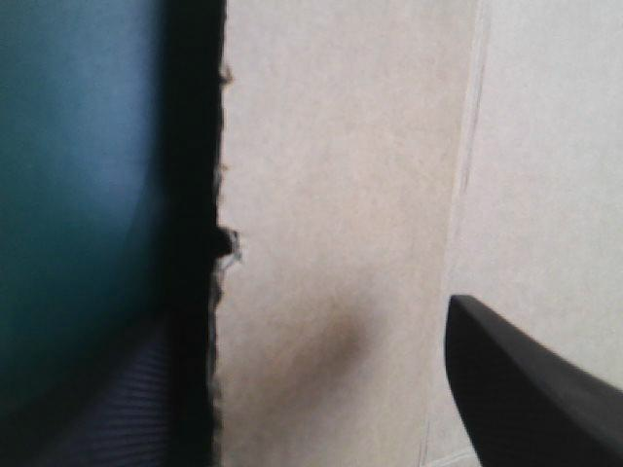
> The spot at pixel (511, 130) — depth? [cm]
17.7
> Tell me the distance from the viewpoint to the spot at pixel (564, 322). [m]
0.218
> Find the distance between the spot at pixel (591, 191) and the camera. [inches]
8.3
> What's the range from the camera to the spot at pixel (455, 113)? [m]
0.155
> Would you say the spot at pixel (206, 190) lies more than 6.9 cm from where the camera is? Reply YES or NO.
YES
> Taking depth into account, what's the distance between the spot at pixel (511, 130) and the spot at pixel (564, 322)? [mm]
98
